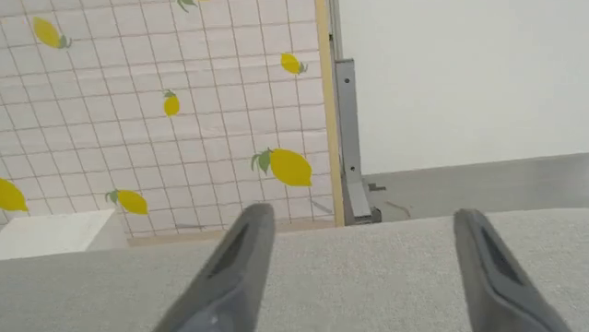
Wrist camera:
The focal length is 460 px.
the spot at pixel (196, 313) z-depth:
82 mm
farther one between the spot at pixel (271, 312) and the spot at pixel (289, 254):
The spot at pixel (289, 254)
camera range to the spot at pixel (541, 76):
1016 mm
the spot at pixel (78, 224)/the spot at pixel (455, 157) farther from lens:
The spot at pixel (455, 157)
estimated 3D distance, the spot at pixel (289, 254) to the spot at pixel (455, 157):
815 mm
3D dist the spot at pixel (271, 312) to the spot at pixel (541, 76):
956 mm
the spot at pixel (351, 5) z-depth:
964 mm
